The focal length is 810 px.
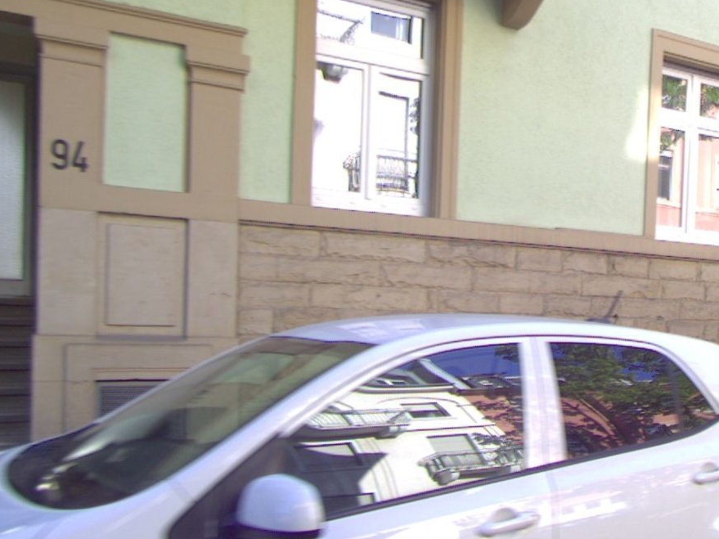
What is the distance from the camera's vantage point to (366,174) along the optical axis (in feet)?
23.2

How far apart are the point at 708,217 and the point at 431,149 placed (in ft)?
12.4

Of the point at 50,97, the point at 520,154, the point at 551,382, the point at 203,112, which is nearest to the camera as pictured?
the point at 551,382

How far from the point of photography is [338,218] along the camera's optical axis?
6.67 metres

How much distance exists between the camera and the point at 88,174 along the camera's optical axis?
19.8 feet

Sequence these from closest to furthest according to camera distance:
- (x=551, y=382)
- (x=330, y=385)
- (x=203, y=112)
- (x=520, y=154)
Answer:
1. (x=330, y=385)
2. (x=551, y=382)
3. (x=203, y=112)
4. (x=520, y=154)

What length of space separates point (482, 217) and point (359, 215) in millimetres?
1141

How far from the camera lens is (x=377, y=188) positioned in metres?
7.11

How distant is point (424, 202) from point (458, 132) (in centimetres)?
66

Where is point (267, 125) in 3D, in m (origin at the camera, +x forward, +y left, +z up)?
(6.57, 0.67, 1.06)

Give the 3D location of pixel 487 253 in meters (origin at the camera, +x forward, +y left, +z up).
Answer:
(7.15, -1.14, 0.15)

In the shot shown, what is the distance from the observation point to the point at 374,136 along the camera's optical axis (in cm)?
754

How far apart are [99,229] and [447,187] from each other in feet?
9.15

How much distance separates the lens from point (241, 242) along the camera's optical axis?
6478 millimetres

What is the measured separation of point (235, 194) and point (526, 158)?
8.85ft

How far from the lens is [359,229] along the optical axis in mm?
6825

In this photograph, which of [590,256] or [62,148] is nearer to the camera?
[62,148]

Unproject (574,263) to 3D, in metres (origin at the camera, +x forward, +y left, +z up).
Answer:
(7.55, -2.07, 0.07)

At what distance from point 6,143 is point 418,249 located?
447 cm

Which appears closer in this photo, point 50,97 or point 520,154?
point 50,97

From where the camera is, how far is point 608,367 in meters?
2.82

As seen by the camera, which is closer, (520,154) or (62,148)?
(62,148)

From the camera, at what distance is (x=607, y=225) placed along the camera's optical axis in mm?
7674
